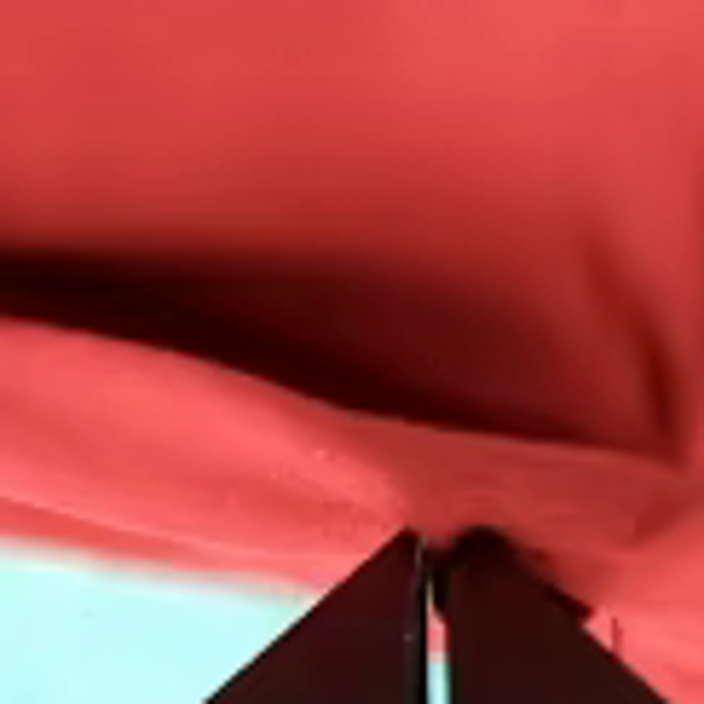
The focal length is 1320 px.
1. Give me the range from the camera to the point at column 458, row 227.
239 millimetres.
2. Can you estimate how far the point at column 458, row 227 is from the point at column 585, row 37?
40 millimetres.
3. Which one's further back, the point at column 499, row 579 or the point at column 585, row 37?
The point at column 585, row 37.
4. Depth to the point at column 112, row 233, please.
241 millimetres.
5. From where this photo was taken, how far away is the point at column 493, row 701?
123 millimetres.
6. Give an estimate of the distance between the point at column 297, row 678 and the point at column 493, row 701.
18 millimetres.
7. Measure the straight-line distance from the point at column 112, row 233 to the point at column 499, row 579.
120 millimetres.
8. How much further from the lens than the point at column 297, row 678 is the point at column 591, row 158?
116 millimetres.
